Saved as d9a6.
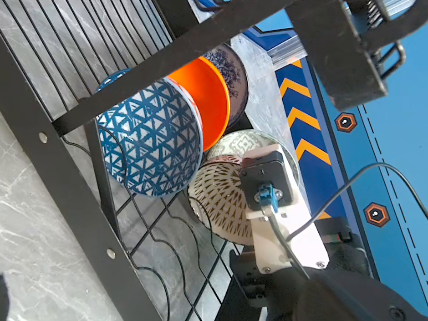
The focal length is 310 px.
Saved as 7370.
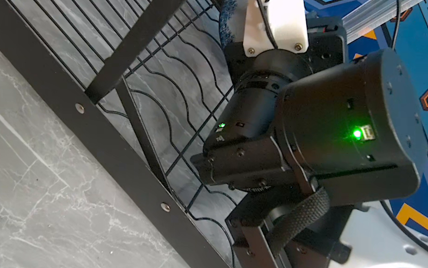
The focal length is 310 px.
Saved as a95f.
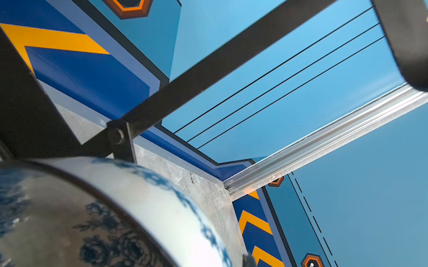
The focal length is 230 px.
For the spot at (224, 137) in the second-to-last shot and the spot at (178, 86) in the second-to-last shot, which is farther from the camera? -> The spot at (178, 86) in the second-to-last shot is further.
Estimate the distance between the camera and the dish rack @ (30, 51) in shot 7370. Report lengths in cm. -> The dish rack @ (30, 51) in shot 7370 sits about 22.2 cm away.
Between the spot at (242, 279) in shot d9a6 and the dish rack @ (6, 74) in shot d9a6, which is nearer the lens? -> The dish rack @ (6, 74) in shot d9a6 is nearer the lens.
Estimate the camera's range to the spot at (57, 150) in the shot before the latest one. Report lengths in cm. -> It's about 25.4 cm away.
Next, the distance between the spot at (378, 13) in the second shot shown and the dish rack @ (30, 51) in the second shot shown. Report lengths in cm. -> About 74.0 cm apart.
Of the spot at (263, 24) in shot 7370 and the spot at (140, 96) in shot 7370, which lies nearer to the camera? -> Pretty sure it's the spot at (263, 24) in shot 7370.
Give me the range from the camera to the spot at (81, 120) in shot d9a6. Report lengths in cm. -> The depth is 18.8 cm.
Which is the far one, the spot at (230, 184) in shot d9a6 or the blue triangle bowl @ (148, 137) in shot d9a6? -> It would be the spot at (230, 184) in shot d9a6.
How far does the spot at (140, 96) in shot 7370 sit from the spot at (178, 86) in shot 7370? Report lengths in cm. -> I get 5.6 cm.
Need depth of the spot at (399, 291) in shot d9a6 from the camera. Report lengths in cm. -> Depth: 71.5 cm.
